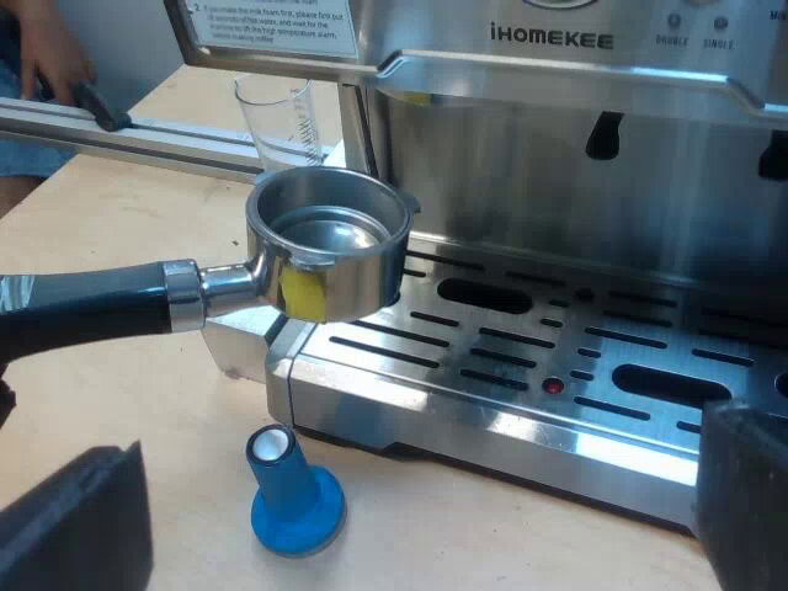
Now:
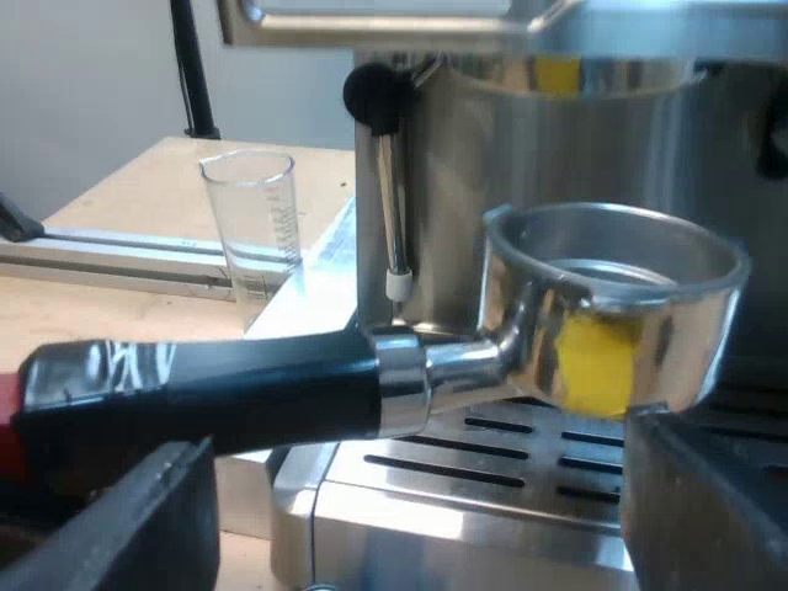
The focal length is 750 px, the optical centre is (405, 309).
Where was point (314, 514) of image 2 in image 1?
[290, 375]
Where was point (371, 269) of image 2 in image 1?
hidden
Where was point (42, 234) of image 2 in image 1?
[130, 124]
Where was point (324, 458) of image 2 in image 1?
[303, 335]
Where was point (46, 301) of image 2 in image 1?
[135, 182]
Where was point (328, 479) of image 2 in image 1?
[302, 352]
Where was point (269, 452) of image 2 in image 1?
[268, 326]
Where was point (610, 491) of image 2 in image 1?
[499, 375]
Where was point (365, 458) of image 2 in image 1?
[329, 338]
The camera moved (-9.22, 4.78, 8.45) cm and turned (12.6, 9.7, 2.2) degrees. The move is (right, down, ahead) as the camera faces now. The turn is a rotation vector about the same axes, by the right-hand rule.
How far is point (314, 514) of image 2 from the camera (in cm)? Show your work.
In image 1: (290, 375)
Lens distortion: small
Corrected for the turn = (290, 375) rotated by (-12.6, -9.7, -2.2) degrees = (152, 562)
Disparity in x = 152 − 314 = -162 px
Pixels from centre = 152 − 405 = -253 px
Depth = (focal length × move right − pixels from centre × move ahead) / disparity = (750 × (-9.22) − (-253) × 8.45) / (-162) = (-6915 − (-2137.85)) / (-162) = -4777.15 / (-162) = 29.5 cm
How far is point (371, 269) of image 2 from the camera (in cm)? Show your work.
In image 1: hidden, so can't triangulate
Depth by eye ≈ 38.0 cm
